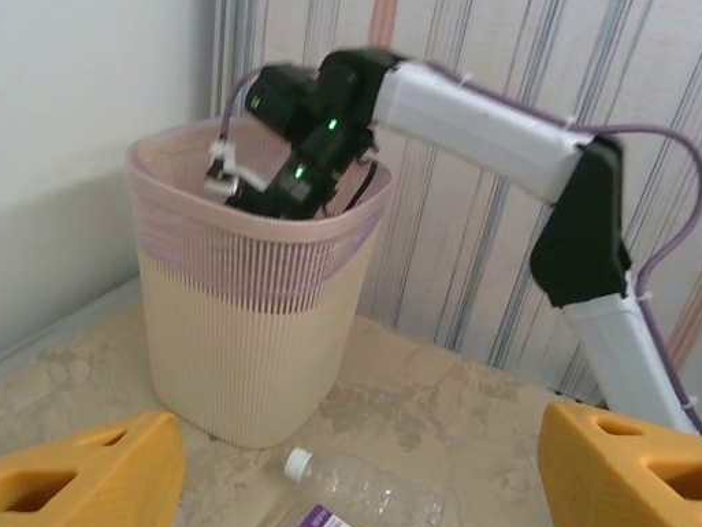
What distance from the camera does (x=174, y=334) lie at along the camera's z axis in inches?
22.39

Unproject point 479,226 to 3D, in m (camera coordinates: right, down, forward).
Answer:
(0.195, -0.057, 0.807)

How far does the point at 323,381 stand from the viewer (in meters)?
0.657

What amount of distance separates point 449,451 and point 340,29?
0.604 meters

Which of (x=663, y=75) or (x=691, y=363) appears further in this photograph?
(x=691, y=363)

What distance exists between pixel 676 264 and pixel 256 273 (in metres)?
0.573

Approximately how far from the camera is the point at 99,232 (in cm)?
84.0

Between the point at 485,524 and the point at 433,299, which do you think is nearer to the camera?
the point at 485,524

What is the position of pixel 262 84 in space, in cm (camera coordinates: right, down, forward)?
(-8.8, -17.9, 52.2)

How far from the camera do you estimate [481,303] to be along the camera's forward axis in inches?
33.65

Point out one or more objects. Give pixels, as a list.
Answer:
- clear bottle [371, 501]

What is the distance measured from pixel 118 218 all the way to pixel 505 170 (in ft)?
2.167

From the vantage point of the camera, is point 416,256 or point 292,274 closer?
point 292,274

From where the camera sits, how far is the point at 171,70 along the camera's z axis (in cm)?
85.5

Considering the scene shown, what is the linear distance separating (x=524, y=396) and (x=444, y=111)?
48.0 centimetres

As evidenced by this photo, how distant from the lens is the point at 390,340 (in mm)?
833

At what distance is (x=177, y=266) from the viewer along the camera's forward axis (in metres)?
0.517

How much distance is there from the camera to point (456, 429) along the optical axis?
692 mm
